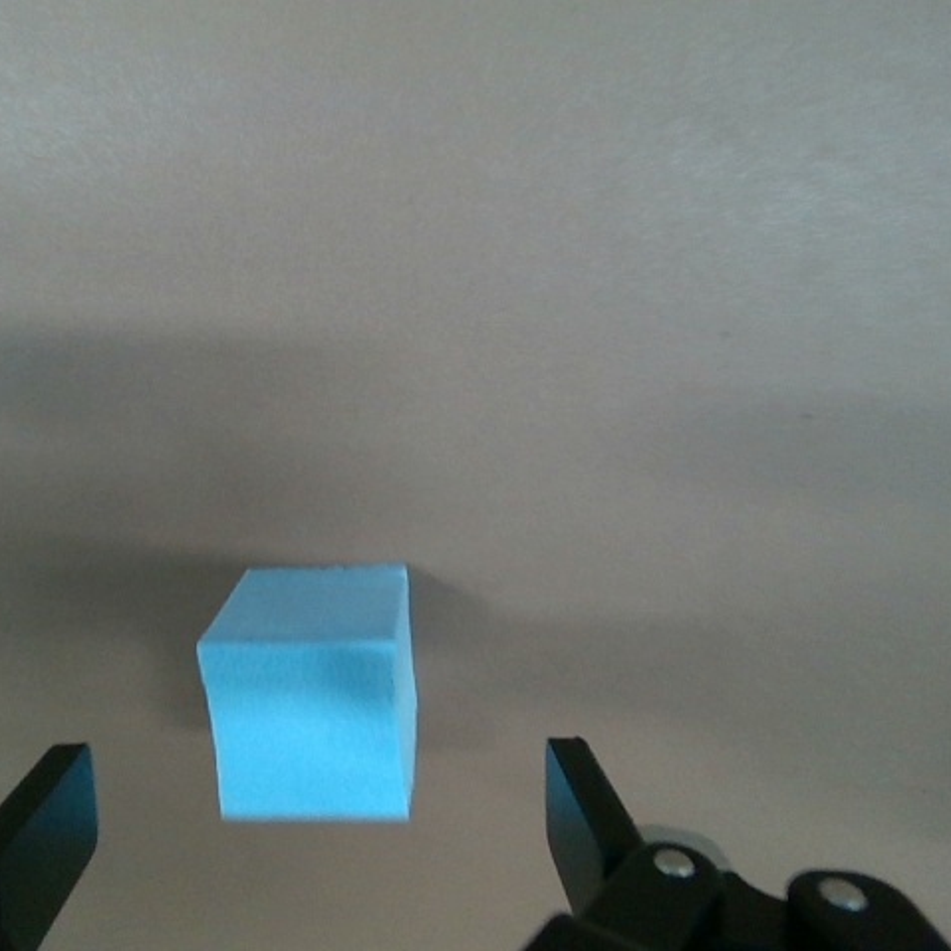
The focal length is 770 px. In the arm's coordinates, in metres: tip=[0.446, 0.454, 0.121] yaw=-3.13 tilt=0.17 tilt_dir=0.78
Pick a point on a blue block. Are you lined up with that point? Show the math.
Blue block: pixel (308, 674)
Going straight down, the gripper lands at: (353, 653)
Offset right in the image ≈ -0.013 m
Offset up in the image ≈ -0.006 m
Image right, in the arm's axes = (cos(yaw), sin(yaw)) = (cos(-3.13), sin(-3.13)) = (-1.000, -0.012)
Image up, in the arm's axes = (-sin(yaw), cos(yaw)) = (0.012, -1.000)
Move = offset right × image right + offset up × image up = -0.013 × (-1.000, -0.012) + (-0.006) × (0.012, -1.000) = (0.013, 0.006) m
Goal = tip + move = (0.446, 0.454) + (0.013, 0.006) = (0.459, 0.460) m
Distance to move = √(0.013² + 0.006²) = 0.014 m
Lined up (within 0.02 m)? 0.014 < 0.02, so yes
